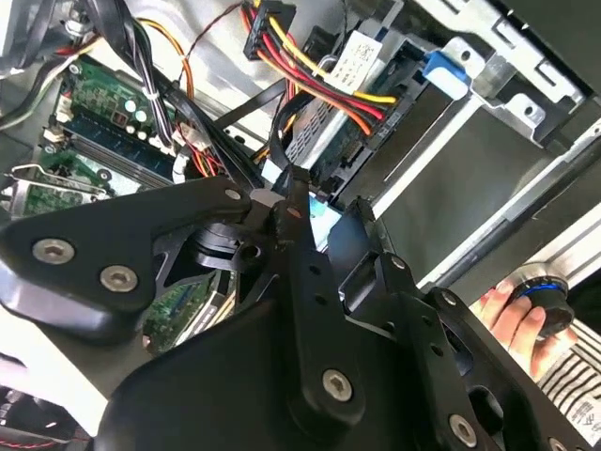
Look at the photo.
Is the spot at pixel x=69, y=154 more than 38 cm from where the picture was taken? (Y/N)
N
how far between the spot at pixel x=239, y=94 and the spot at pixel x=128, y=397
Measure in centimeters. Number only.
27.3
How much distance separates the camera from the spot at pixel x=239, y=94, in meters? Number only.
0.294
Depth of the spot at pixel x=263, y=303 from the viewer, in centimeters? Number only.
8.1
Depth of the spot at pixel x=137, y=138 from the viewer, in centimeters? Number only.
28.2
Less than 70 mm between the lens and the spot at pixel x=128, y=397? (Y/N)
Y
